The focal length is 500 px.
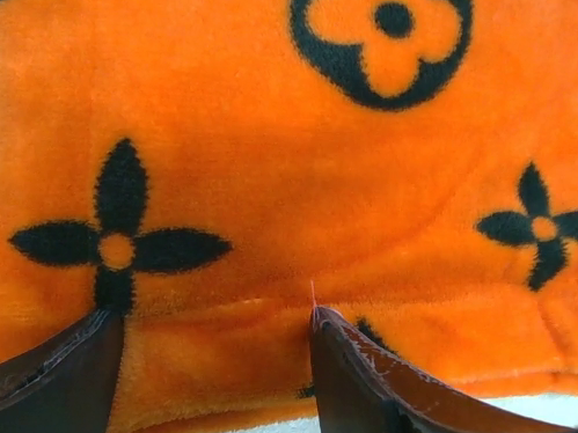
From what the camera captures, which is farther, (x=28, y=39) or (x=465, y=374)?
(x=465, y=374)

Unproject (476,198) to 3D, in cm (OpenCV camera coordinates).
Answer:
(6.3, -0.6, 17.7)

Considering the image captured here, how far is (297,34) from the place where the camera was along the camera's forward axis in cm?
14.4

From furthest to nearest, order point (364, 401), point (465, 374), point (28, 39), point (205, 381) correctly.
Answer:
point (465, 374), point (205, 381), point (28, 39), point (364, 401)

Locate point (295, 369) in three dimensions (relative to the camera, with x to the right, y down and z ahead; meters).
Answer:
(0.002, 0.048, 0.154)

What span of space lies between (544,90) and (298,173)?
0.343 feet

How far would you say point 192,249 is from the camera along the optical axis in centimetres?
13.8

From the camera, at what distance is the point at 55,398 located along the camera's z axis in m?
0.09

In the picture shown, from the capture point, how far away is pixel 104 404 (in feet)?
0.40

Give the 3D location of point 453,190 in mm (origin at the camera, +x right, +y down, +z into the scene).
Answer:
(54, -9, 173)

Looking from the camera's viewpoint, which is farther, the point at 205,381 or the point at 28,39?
the point at 205,381

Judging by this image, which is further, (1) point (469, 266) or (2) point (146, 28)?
(1) point (469, 266)

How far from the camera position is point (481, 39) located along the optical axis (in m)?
0.17

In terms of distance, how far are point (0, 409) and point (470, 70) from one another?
0.16 meters

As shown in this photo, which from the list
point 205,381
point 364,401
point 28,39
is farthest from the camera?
point 205,381

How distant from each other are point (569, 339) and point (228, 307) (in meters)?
0.13

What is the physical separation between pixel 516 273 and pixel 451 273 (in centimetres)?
2.9

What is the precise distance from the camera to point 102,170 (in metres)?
0.13

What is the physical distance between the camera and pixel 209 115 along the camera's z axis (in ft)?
0.45

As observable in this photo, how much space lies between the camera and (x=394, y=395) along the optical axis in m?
0.08

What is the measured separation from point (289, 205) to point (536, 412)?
0.15 m

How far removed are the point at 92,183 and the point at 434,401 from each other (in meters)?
0.10

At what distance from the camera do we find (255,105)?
0.14 m
